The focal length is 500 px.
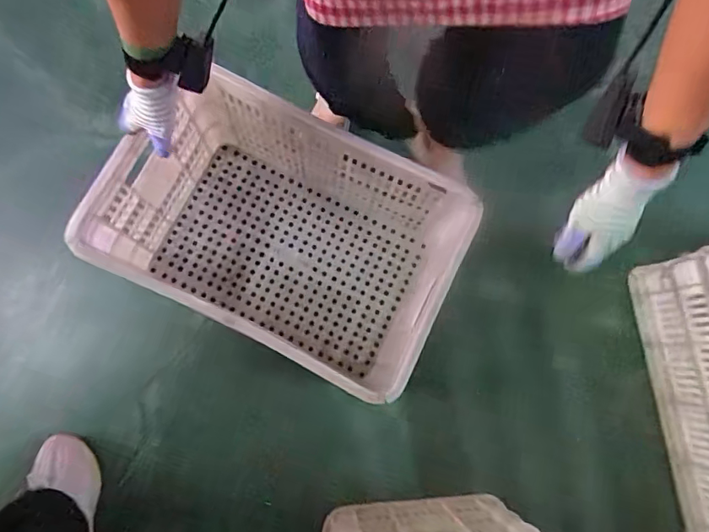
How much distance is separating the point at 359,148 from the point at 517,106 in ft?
0.801

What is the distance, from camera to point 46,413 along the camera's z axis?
95.9 centimetres

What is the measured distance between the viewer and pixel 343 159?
0.849 meters

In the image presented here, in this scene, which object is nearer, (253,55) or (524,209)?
(253,55)

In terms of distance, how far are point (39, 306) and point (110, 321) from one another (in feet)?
0.483

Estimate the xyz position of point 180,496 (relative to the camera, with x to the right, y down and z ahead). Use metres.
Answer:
(-0.342, 0.453, 0.981)

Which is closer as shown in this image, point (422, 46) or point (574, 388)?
point (422, 46)

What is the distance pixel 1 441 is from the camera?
3.018 ft

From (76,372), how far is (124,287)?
0.638 ft

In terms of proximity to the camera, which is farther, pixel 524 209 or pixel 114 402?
pixel 524 209

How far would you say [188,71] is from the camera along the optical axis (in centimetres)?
60.8

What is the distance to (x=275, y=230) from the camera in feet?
3.429

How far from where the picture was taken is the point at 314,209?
106.8 centimetres

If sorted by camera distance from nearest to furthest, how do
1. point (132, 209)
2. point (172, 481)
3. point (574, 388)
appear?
point (132, 209)
point (172, 481)
point (574, 388)

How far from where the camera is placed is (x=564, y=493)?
1.041 m

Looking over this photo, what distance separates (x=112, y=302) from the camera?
1070mm

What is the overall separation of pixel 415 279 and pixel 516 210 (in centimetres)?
31.2

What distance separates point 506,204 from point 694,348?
463mm

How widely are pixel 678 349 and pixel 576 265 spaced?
1.859ft

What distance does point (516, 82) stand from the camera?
0.733 meters

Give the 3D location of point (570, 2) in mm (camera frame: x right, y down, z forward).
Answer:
(217, -263, 500)

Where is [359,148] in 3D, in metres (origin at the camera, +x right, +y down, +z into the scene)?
(0.009, -0.186, 0.788)

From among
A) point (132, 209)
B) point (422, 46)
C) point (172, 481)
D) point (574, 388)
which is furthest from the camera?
point (574, 388)
